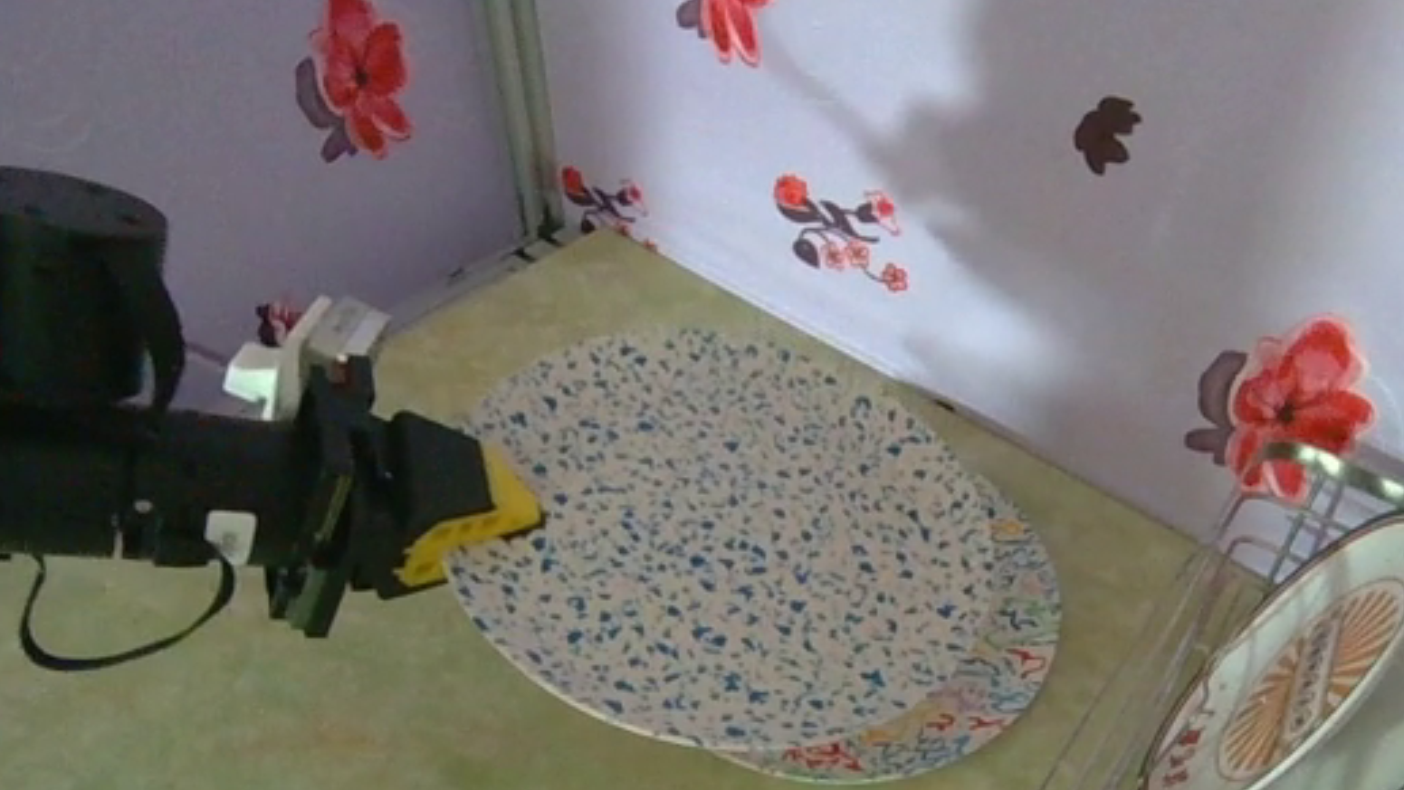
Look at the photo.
The speckled plate @ (756, 568) measures 20.6 cm across.
Measured from the camera, the speckled plate @ (756, 568) is 47.4 cm away.
Taking depth into account, the patterned plate @ (1003, 671) and the speckled plate @ (756, 568) are 16.4 cm apart.
